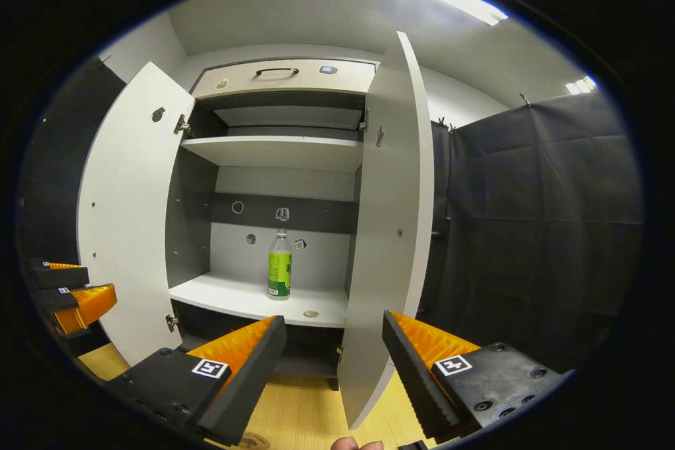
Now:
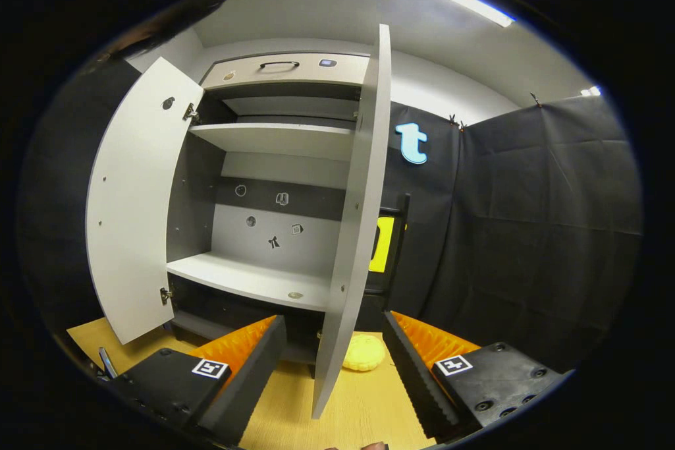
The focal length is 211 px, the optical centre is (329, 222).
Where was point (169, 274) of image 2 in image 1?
[173, 301]
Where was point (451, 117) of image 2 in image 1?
[440, 120]
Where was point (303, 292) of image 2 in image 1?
[319, 309]
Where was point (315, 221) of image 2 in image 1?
[319, 236]
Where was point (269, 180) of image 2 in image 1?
[268, 195]
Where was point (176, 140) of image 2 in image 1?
[169, 155]
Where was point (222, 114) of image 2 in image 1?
[212, 126]
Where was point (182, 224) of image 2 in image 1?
[180, 245]
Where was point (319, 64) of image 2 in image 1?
[319, 71]
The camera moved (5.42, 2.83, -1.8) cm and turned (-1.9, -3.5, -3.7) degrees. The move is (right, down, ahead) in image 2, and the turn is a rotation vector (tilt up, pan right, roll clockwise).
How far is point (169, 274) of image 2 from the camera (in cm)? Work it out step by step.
In image 1: (173, 301)
Lens distortion: too large to triangulate
Estimated depth: about 47.2 cm
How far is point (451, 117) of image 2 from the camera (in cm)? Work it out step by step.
In image 1: (440, 120)
Lens distortion: too large to triangulate
Estimated depth: about 107.6 cm
